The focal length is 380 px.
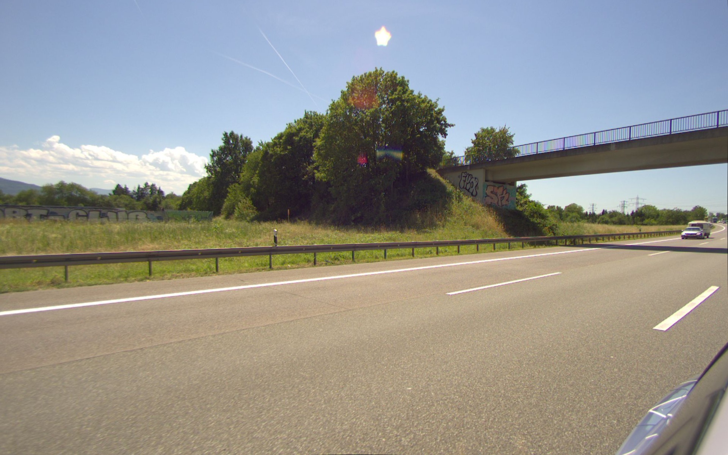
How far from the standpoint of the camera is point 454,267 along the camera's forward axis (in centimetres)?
1308

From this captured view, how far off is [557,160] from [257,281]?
3179 cm

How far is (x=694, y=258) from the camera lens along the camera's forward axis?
54.6 ft

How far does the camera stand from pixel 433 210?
34956mm

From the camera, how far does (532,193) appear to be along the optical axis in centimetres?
5109

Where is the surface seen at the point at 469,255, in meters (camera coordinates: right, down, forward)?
(5.41, 1.53, 18.52)

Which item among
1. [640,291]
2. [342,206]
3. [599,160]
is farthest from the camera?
[342,206]

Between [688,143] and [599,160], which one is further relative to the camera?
[599,160]

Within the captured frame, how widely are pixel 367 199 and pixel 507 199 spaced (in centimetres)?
1496

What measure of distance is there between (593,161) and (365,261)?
2558 centimetres

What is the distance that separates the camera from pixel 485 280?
33.5 ft

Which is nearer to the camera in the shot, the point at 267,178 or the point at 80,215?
the point at 80,215

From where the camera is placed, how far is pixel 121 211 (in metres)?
48.2

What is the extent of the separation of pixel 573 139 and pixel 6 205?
190 feet

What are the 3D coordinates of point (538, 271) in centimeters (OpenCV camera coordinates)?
(568, 148, 1193)

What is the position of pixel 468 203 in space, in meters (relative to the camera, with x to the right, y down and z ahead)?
(10.33, -1.81, 35.58)

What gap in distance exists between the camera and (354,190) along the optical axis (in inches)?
1629

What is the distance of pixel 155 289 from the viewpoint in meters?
8.84

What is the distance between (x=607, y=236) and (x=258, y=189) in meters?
45.2

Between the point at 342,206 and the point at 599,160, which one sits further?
the point at 342,206

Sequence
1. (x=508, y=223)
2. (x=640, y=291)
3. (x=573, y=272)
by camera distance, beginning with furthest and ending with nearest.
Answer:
(x=508, y=223), (x=573, y=272), (x=640, y=291)

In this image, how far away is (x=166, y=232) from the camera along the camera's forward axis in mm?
22574

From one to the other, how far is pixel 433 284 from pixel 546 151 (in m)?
28.0
